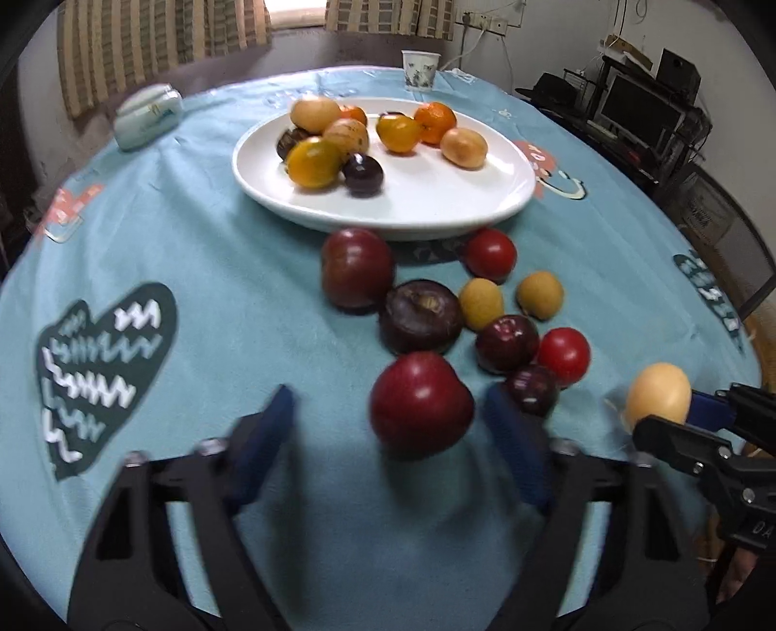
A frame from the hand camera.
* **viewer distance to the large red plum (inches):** 4
